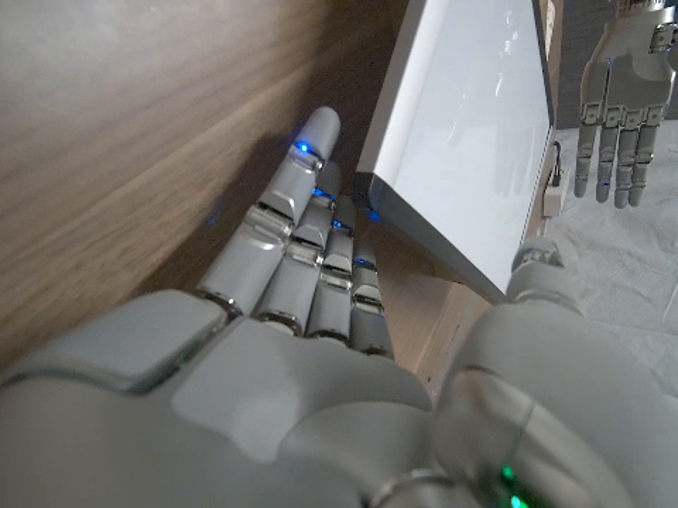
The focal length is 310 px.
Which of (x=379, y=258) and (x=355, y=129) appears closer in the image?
(x=355, y=129)

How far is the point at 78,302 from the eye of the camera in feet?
0.393

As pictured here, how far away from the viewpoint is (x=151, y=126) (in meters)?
0.129

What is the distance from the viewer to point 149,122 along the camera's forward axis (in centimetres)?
12.8

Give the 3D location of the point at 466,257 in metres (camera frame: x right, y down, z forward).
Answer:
(0.091, 0.002, 0.211)

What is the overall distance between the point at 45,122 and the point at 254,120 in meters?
0.073

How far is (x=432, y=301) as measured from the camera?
1.144ft

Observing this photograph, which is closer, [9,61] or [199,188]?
[9,61]

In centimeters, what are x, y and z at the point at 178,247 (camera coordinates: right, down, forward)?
(-6.6, -0.2, 14.1)

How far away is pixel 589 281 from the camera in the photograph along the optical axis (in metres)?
0.663

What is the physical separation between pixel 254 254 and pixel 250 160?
78mm

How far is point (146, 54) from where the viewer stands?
12.4cm

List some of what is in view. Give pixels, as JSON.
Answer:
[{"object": "board", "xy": [476, 127]}]

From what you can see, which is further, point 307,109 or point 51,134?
point 307,109

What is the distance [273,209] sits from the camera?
10.8cm

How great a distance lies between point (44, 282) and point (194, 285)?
0.046 meters

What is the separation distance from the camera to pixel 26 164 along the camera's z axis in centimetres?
10.7

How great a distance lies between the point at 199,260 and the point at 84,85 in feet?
0.218
